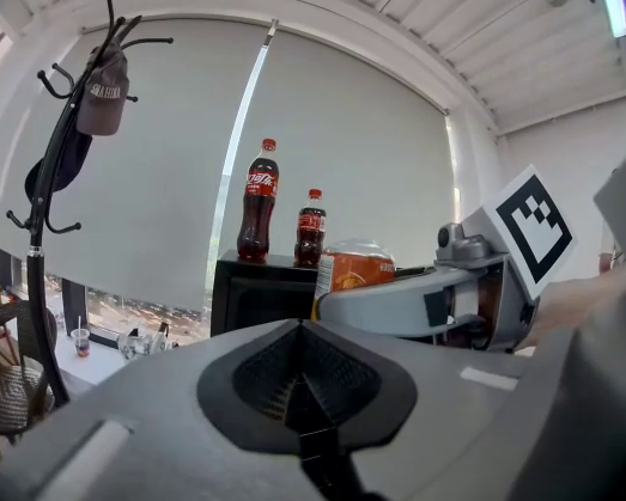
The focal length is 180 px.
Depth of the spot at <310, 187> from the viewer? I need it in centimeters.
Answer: 85.2 cm
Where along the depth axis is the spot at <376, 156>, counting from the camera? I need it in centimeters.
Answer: 99.4 cm
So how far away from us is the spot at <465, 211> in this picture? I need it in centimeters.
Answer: 128.3 cm
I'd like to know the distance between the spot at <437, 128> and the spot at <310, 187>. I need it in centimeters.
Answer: 145.1 cm
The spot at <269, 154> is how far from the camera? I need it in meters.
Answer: 0.329 m
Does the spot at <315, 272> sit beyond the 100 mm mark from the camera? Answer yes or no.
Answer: yes
